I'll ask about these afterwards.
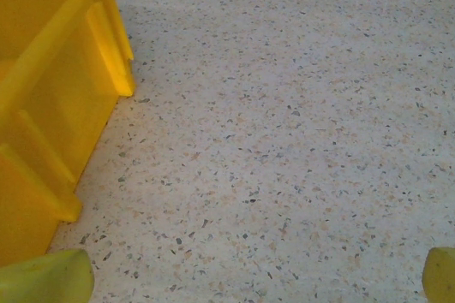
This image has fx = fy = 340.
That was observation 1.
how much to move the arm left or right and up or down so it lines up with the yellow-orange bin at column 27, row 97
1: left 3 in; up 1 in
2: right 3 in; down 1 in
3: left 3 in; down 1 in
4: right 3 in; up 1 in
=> 1
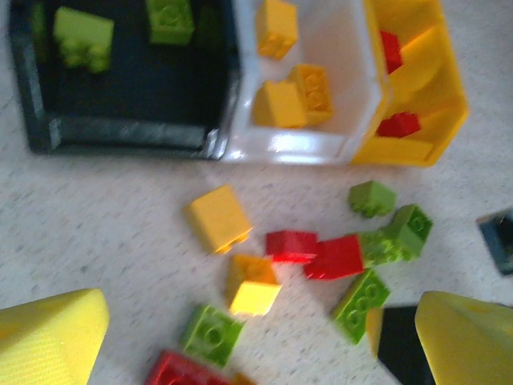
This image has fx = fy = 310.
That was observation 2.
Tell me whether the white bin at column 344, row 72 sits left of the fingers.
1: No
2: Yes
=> 1
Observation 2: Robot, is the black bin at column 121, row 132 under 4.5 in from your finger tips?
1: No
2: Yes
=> 1
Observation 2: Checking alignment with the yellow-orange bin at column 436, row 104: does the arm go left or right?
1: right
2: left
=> 1
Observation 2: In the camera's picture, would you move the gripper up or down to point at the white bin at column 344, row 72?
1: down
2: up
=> 2
